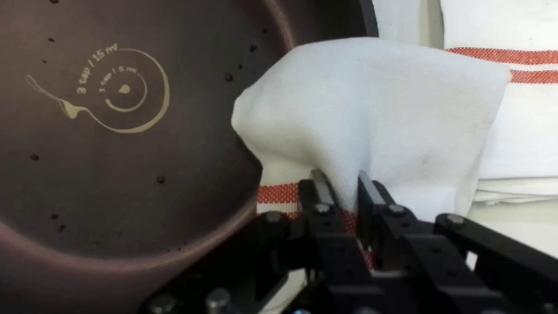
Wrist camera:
(1) Quick one: the spot at (480, 173) nearer the lens than the spot at (422, 231)?
Solution: no
(2) Is the spot at (405, 269) nearer to the point the photo was taken from than the spot at (479, 204)?
Solution: yes
(3) For this image, determine the depth of the spot at (196, 105). No need to be exact.
Solution: about 23 cm
(4) What is the direct line distance between the spot at (422, 231) and the spot at (292, 239)? No need to be exact.
Solution: about 4 cm
(5) For this photo, is the spot at (17, 133) or the spot at (292, 239) closer to the camera?
Solution: the spot at (292, 239)
(6) how far is it the spot at (17, 133) to the spot at (405, 269)
No need to be exact.
Solution: about 24 cm
